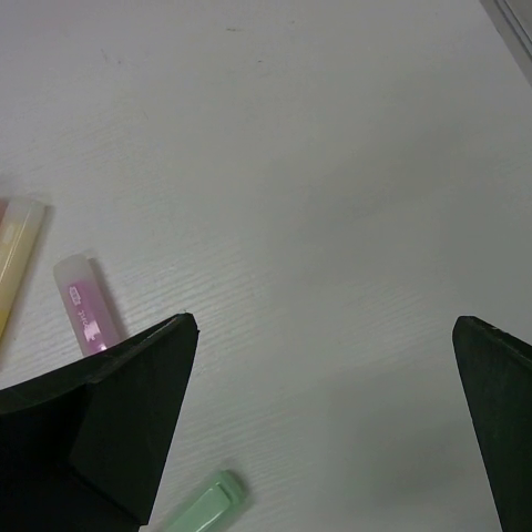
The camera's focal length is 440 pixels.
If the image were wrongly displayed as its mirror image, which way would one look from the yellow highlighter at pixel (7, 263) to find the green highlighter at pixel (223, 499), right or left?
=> Left.
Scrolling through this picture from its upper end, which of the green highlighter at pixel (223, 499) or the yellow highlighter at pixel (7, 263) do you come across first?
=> The yellow highlighter.
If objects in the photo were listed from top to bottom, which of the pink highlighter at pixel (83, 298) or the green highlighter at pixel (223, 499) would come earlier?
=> The pink highlighter.
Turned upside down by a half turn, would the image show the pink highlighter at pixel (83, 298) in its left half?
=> No.
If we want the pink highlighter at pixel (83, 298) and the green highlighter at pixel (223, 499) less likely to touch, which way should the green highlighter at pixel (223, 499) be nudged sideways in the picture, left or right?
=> Right.
